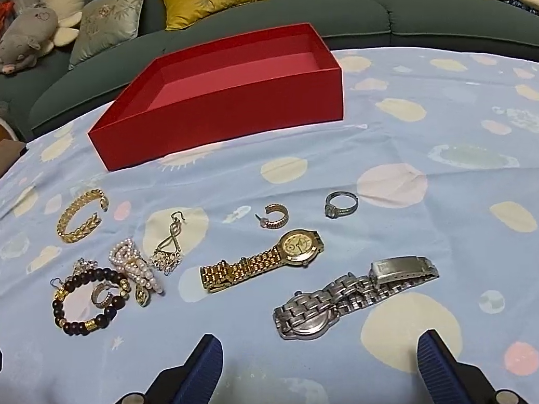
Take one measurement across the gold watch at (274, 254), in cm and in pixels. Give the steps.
True span ≈ 7.0 cm
Edge pixels: (200, 276), (322, 241)
Span in pixels = √((322 − 200)² + (276 − 241)²) = 127 px
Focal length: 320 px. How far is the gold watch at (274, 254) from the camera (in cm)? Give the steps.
Distance = focal length × true span / span in pixels = 320 × 7.0 / 127 = 17.6 cm
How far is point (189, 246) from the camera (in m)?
0.190
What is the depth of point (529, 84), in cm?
31.1
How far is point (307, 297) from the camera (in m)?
0.158
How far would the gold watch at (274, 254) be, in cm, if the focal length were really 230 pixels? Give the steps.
Distance = focal length × true span / span in pixels = 230 × 7.0 / 127 = 12.7 cm
